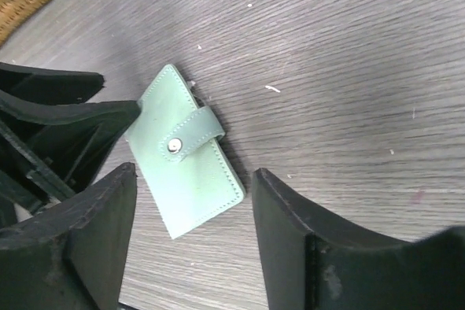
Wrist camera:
> How far must I push the gripper forward so the fingertips line up with the card holder at (187, 152)? Measure in centimetres. Return JSON.
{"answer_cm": 4.5}
> Where does the card holder at (187, 152) sit laterally compared with the fingertips? Measure in centimetres. Return JSON. Use signs: + is right.
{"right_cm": -0.5}
